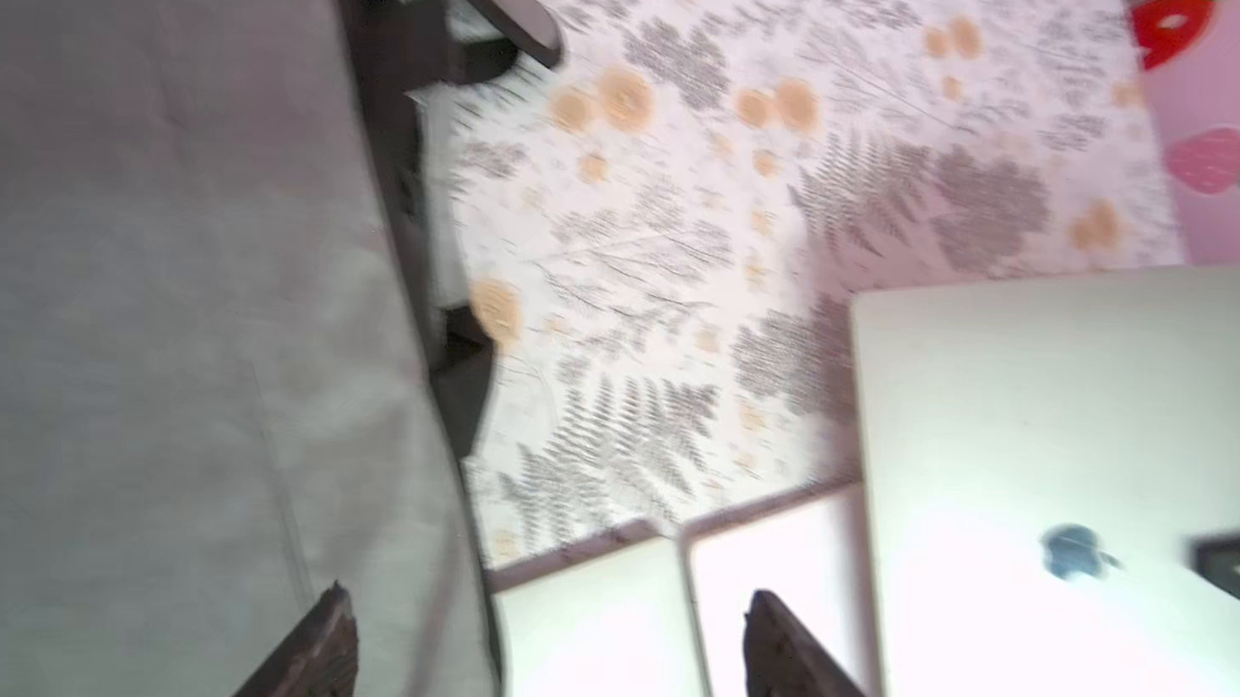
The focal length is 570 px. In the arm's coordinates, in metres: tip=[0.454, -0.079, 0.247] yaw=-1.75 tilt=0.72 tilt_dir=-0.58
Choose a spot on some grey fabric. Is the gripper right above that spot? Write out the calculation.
Grey fabric: pixel (100, 416)
Where the gripper would land: (445, 478)
Offset right in the image ≈ -0.115 m
Offset up in the image ≈ 0.026 m
Image right, in the arm's axes = (cos(yaw), sin(yaw)) = (cos(-1.75), sin(-1.75)) = (-0.178, -0.984)
Image up, in the arm's axes = (-sin(yaw), cos(yaw)) = (0.984, -0.178)
Move = offset right * image right + offset up * image up = -0.115 * (-0.178, -0.984) + 0.026 * (0.984, -0.178) = (0.046, 0.109) m
New position = tip + move = (0.454, -0.079) + (0.046, 0.109) = (0.500, 0.030) m
Length of the move = sqrt(0.046^2 + 0.109^2) = 0.118 m
Lined up (within 0.02 m)? 0.118 >= 0.02, so no
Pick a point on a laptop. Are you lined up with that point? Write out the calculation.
Laptop: pixel (1074, 438)
Where the gripper would land: (445, 478)
Offset right in the image ≈ 0.352 m
Offset up in the image ≈ 0.007 m
Image right, in the arm's axes = (cos(yaw), sin(yaw)) = (cos(-1.75), sin(-1.75)) = (-0.178, -0.984)
Image up, in the arm's axes = (-sin(yaw), cos(yaw)) = (0.984, -0.178)
Move = offset right * image right + offset up * image up = 0.352 * (-0.178, -0.984) + 0.007 * (0.984, -0.178) = (-0.056, -0.348) m
New position = tip + move = (0.454, -0.079) + (-0.056, -0.348) = (0.398, -0.427) m
Length of the move = sqrt((-0.056)^2 + (-0.348)^2) = 0.352 m
Lined up (within 0.02 m)? 0.352 >= 0.02, so no
